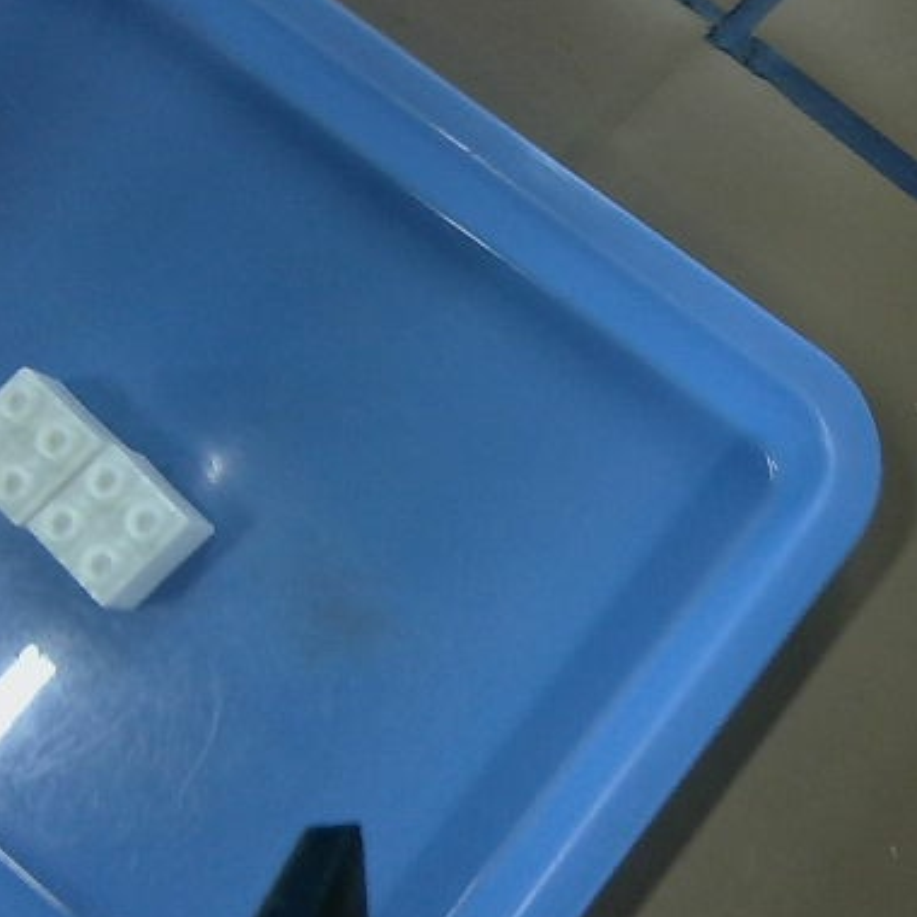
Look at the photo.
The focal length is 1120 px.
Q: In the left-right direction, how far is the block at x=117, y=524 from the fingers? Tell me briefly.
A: Approximately 15 cm to the left.
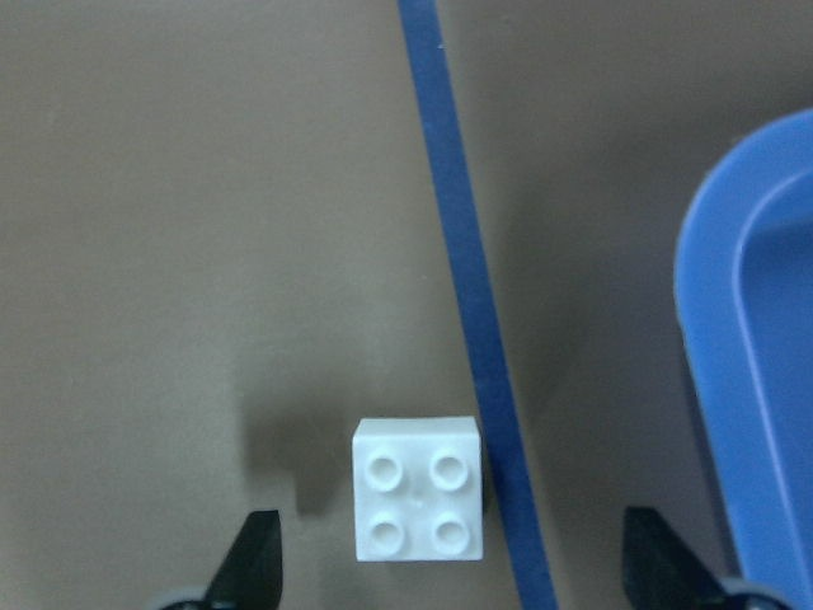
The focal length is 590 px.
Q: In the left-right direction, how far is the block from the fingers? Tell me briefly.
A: Approximately 1 cm to the left.
